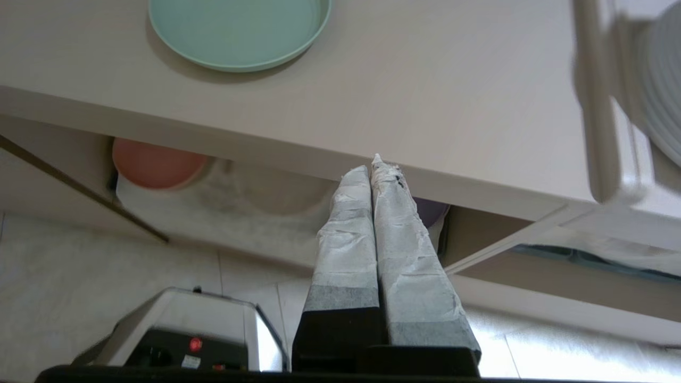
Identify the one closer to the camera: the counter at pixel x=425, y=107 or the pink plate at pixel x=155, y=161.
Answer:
The counter is nearer.
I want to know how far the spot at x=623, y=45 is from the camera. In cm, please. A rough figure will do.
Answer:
Approximately 37 centimetres.
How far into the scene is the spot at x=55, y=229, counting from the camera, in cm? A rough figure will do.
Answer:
Depth: 113 centimetres.
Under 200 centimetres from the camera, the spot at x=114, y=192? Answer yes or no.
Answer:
yes
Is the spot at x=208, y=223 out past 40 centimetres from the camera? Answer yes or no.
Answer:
yes
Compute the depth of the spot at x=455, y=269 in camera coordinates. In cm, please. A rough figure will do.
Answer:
72 centimetres from the camera.
